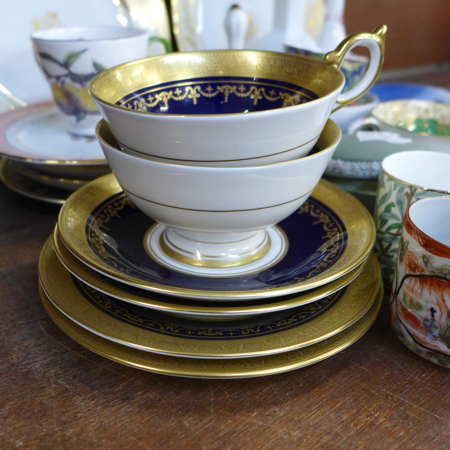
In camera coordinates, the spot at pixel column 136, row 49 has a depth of 46.5 centimeters.
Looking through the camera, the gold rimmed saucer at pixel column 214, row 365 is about 30.0 centimeters away.
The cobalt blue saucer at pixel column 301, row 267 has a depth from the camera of 34.8 centimeters.
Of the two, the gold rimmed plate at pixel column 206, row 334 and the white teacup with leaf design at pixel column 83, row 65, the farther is the white teacup with leaf design.
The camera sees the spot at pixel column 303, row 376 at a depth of 31.3 centimeters.
